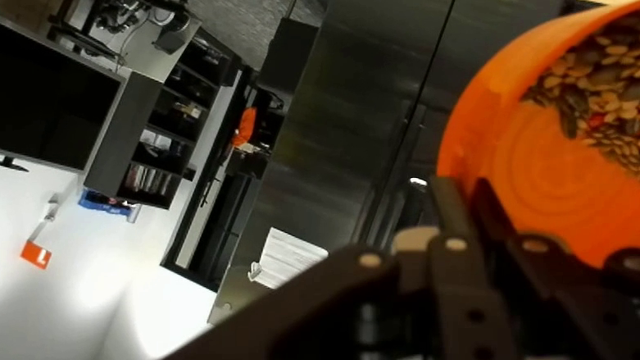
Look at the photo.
### Camera-to-point at (210, 118) range, in metres? Digits only.
4.69

### Give the 3D distance separating the point at (124, 282) and the orange bowl at pixel (557, 159). (in metres) Digits only.
4.83

### Is it more than 0.27 m from the camera to the orange bowl at pixel (557, 159)? Reply YES or NO.
NO

